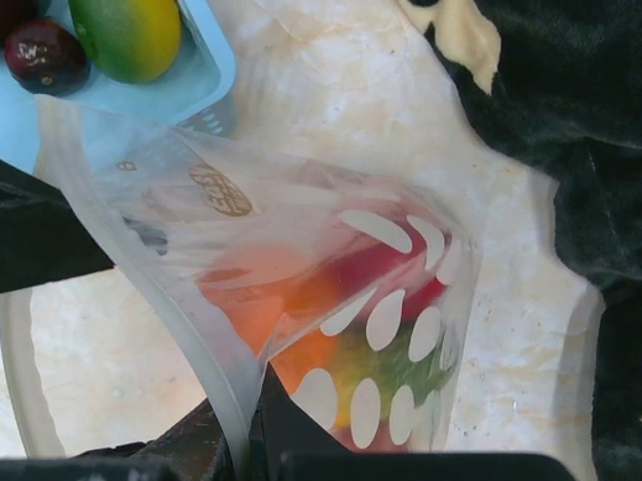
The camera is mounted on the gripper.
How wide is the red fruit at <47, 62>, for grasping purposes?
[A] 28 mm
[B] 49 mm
[B] 49 mm
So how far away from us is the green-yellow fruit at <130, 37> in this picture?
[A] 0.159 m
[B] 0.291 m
[B] 0.291 m
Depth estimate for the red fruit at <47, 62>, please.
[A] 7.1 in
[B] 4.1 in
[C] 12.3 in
[C] 12.3 in
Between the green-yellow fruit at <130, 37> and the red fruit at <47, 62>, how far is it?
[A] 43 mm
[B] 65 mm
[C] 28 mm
[B] 65 mm
